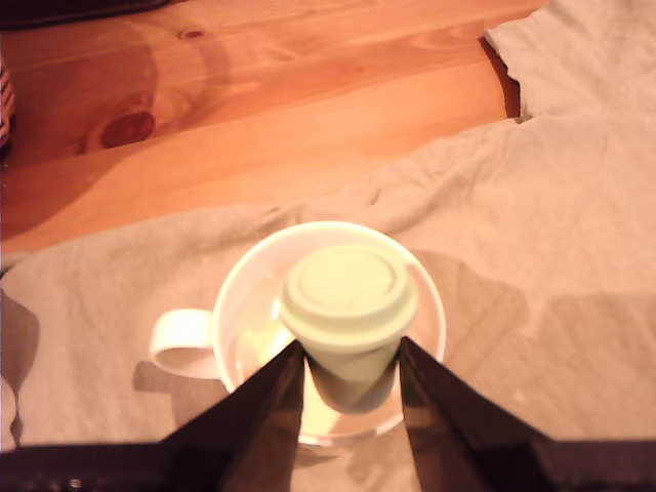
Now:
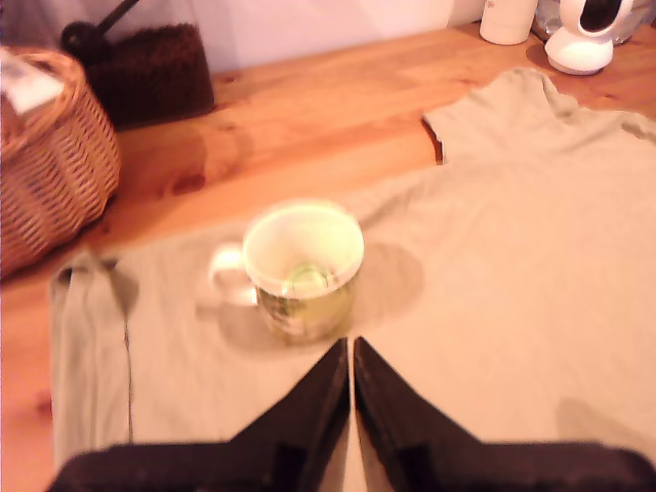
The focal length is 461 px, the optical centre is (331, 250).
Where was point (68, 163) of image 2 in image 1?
out of view
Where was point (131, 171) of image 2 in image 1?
[36, 102]
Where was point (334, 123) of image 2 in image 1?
[353, 37]
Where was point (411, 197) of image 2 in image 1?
[478, 176]
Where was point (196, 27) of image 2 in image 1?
out of view
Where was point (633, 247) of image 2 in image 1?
out of view
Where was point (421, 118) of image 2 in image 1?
[482, 36]
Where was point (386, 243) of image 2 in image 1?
[441, 254]
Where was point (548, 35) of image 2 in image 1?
out of view
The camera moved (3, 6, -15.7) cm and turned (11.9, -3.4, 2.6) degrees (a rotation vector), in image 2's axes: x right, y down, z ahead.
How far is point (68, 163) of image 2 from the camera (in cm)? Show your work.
In image 1: out of view, so can't triangulate
Estimated depth ≈ 38.5 cm
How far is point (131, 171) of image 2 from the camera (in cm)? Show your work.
In image 1: (36, 102)
Lens distortion: small
With the camera's turn undone = (36, 102) rotated by (-11.9, 3.4, -2.6) degrees = (80, 217)
Parallax in x = 80 − 131 = -51 px
Pixels from centre = 80 − 331 = -251 px
Depth = (focal length × move right − pixels from centre × move ahead) ÷ parallax = (461 × 3 − (-251) × (-15.7)) ÷ (-51) = (1383 − 3940.7) ÷ (-51) = -2557.7 ÷ (-51) = 50.2 cm
